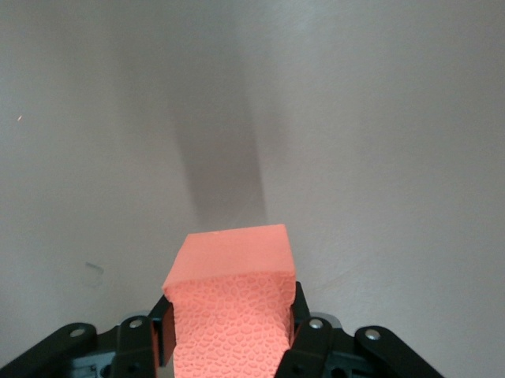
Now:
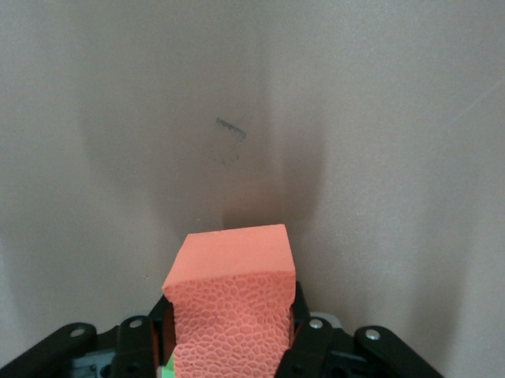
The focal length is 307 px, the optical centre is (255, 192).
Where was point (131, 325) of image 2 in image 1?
on the gripper
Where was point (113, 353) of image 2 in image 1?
on the gripper
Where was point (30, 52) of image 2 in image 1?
out of view
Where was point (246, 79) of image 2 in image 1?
[97, 241]
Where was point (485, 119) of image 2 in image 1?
hidden
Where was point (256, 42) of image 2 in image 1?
[99, 221]
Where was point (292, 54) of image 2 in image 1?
[118, 226]
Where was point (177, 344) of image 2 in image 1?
moved
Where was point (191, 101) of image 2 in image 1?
[69, 254]
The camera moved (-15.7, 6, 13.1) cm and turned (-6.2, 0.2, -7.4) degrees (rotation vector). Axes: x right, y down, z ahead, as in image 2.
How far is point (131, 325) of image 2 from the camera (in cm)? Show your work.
Same point in image 1: it moves with the camera, so can't triangulate
Estimated depth ≈ 11.4 cm
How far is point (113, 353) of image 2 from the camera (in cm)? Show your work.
Same point in image 1: it moves with the camera, so can't triangulate
Estimated depth ≈ 9.5 cm
